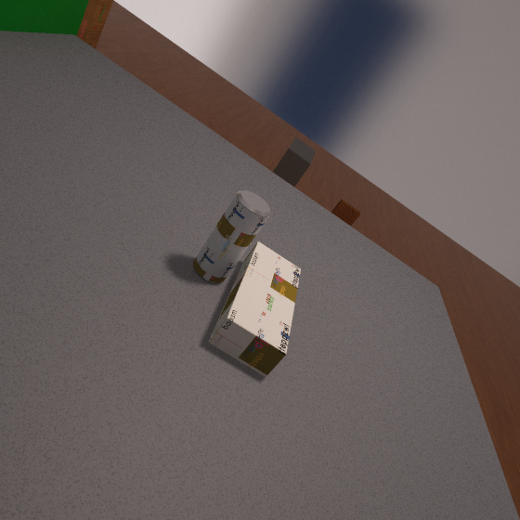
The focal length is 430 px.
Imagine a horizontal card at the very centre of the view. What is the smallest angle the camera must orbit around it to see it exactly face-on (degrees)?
63

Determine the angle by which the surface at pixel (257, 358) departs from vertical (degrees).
0

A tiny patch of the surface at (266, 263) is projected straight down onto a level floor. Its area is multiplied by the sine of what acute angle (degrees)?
90

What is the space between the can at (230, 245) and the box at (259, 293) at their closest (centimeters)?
1.5

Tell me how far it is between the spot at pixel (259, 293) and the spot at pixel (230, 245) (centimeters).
7.5

